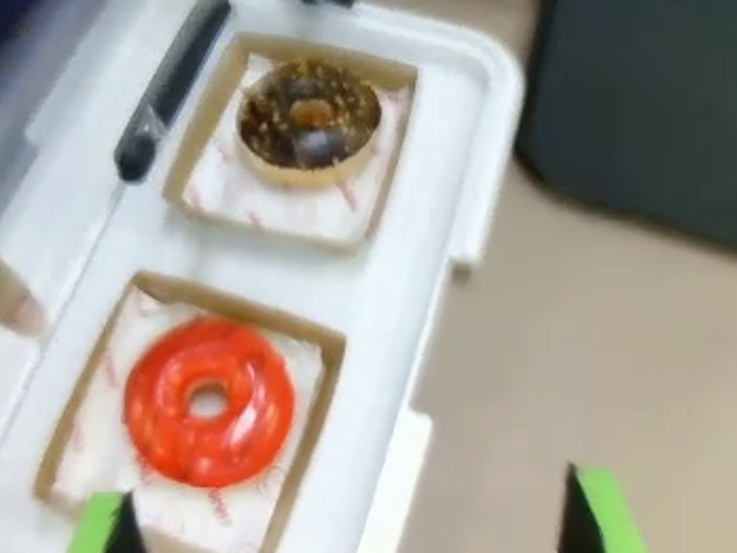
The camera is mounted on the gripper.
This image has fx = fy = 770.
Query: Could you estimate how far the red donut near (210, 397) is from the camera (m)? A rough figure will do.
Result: 0.41
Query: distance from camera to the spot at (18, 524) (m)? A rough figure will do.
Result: 0.38
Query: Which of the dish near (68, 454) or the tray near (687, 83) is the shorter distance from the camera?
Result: dish
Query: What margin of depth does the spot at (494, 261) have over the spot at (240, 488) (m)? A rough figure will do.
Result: 0.07
